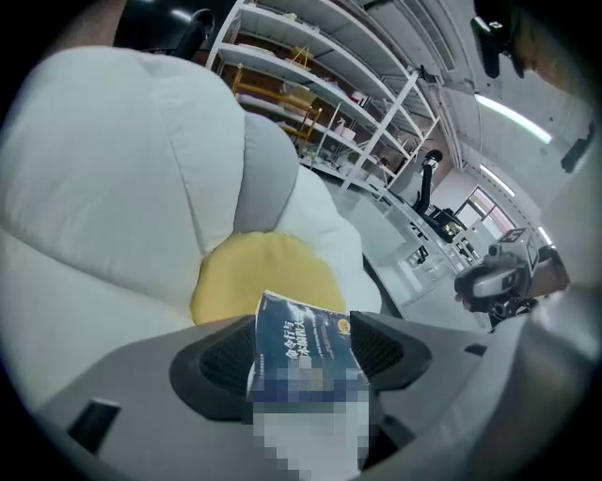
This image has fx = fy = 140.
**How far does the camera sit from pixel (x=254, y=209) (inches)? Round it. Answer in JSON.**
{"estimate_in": 14}

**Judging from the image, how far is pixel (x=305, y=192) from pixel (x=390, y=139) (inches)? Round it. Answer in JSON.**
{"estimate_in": 82}

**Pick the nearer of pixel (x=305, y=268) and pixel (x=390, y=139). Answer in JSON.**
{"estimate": "pixel (x=305, y=268)"}

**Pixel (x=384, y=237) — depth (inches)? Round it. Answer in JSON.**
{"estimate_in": 30}

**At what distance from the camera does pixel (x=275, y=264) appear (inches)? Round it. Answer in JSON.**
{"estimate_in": 13}

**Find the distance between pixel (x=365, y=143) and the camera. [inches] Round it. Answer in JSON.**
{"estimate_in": 64}

